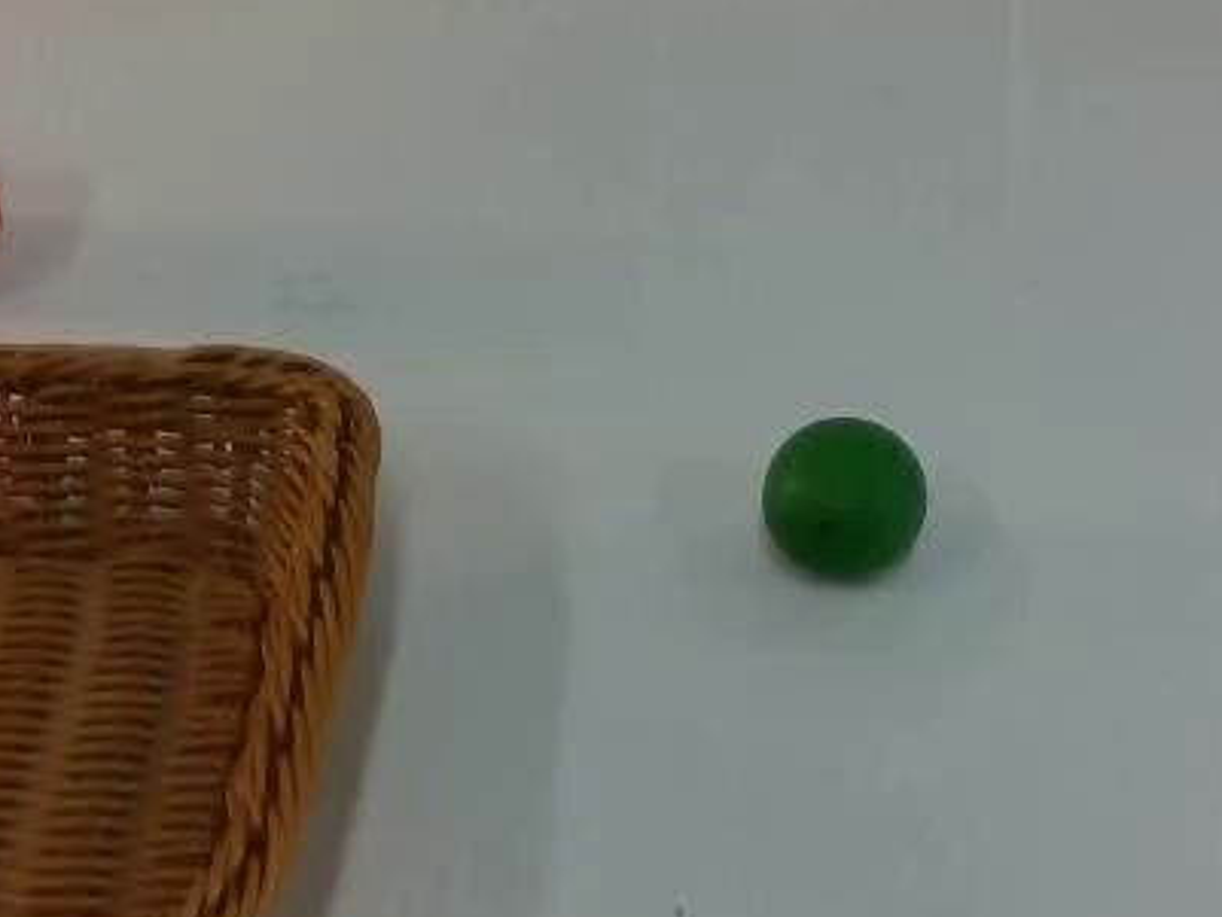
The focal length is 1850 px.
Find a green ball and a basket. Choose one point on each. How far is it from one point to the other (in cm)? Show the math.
Green ball: pixel (842, 482), depth ≈ 49.0 cm
Basket: pixel (16, 604), depth ≈ 49.6 cm
Gap across the image ≈ 22.1 cm
Depth gap = 49.6 - 49.0 = 0.6 cm
Distance = √(gap across the image² + depth gap²) = √(22.1² + 0.6²) = 22.1 cm
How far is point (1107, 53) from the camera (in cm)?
67.5
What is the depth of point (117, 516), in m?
0.50
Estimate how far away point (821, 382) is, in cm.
56.4
